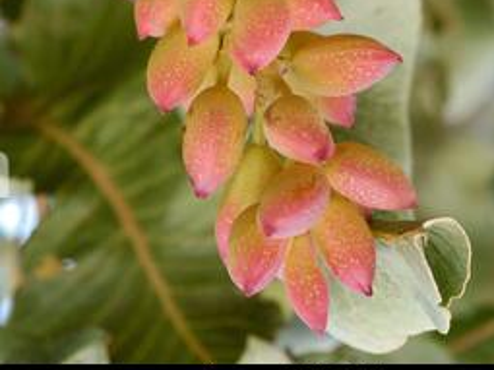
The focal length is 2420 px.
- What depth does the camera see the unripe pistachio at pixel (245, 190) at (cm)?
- The camera is 45.9 cm from the unripe pistachio at pixel (245, 190).
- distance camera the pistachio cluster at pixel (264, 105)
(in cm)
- The pistachio cluster at pixel (264, 105) sits about 46.6 cm away.
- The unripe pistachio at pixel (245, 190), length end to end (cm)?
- Around 2.1 cm, longest side.
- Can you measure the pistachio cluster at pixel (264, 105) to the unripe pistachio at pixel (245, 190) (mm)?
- Around 18 mm.
